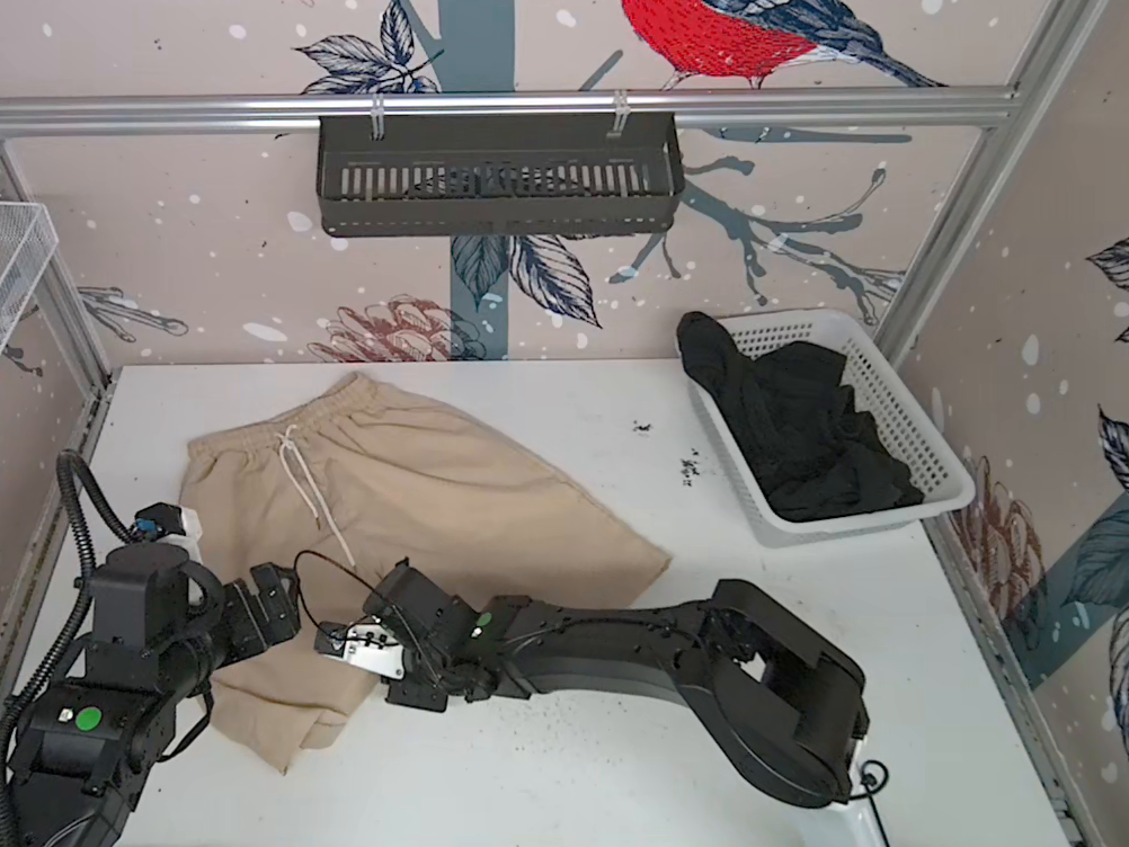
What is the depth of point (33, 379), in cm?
112.1
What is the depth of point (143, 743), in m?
0.520
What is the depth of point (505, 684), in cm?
68.1
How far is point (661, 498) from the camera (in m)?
1.072
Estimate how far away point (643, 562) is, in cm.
99.9
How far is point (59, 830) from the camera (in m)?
0.471
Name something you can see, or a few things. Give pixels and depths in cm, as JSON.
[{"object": "black shorts in basket", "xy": [792, 410], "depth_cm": 110.0}]
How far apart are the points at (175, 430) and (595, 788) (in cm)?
72.9
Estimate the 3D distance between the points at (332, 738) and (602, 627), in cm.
39.3
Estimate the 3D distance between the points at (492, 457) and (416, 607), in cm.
41.9
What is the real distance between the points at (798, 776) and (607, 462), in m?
0.644
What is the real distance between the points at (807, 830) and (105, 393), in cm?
108.3
